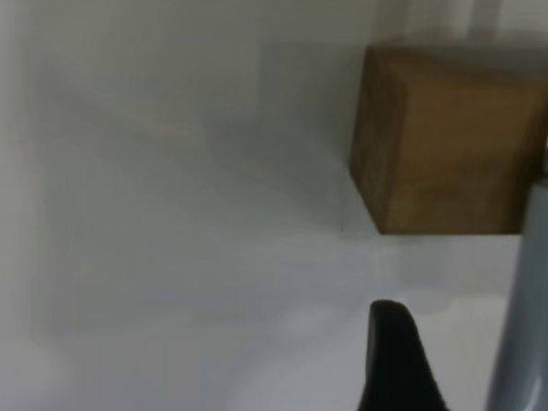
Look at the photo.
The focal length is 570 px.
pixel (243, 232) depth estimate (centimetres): 14.6
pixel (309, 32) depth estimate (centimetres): 12.5
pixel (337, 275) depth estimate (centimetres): 15.5
